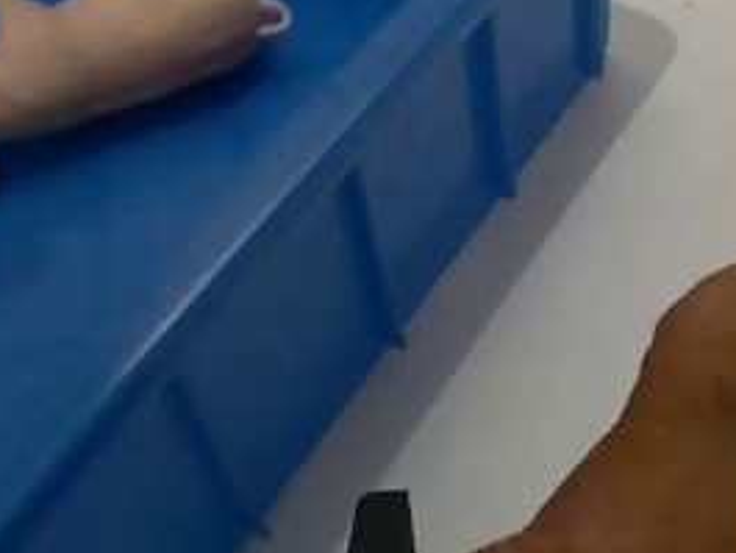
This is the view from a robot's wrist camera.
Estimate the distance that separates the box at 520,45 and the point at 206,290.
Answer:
About 10.3 cm.
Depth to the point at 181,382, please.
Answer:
16.7 cm from the camera.
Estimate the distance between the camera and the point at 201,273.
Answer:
15.8 cm from the camera.
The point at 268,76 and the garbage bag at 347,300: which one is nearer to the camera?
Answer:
I can't spot any garbage bag.
